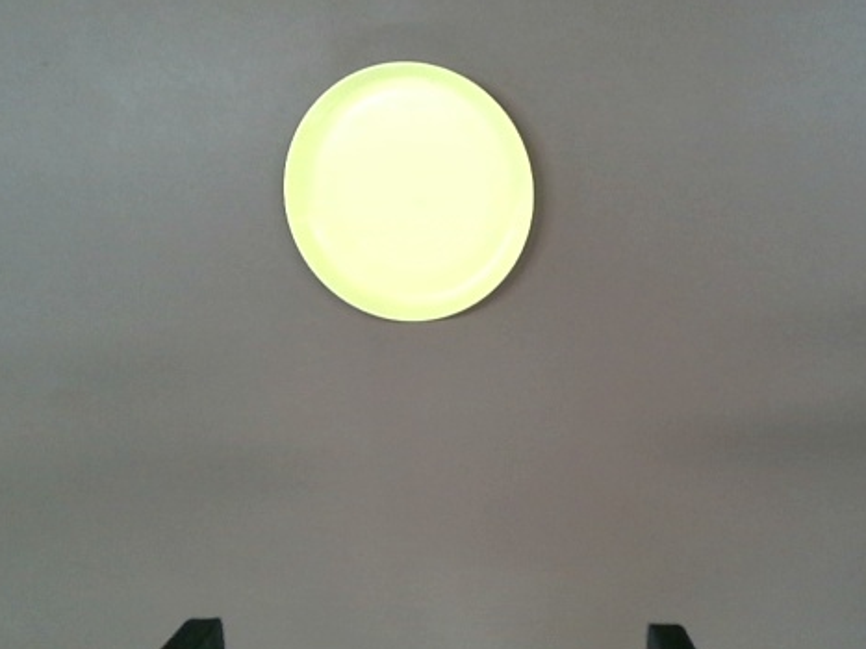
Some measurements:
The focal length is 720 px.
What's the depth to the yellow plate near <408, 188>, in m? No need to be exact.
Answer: About 0.54 m
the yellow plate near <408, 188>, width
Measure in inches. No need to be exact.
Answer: About 7 in
